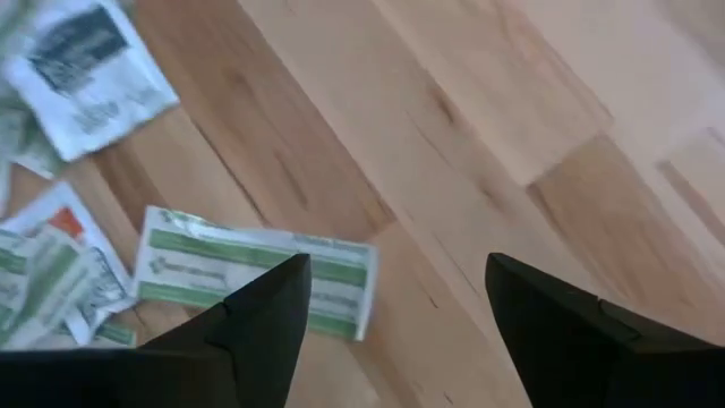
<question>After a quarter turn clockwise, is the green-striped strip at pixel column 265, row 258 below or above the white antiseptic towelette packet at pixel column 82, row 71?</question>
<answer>below</answer>
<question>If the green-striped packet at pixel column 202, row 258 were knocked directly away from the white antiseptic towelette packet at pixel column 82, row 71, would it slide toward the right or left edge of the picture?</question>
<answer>right</answer>
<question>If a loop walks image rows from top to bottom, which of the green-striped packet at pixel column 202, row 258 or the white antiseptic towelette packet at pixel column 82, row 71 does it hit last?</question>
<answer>the green-striped packet</answer>
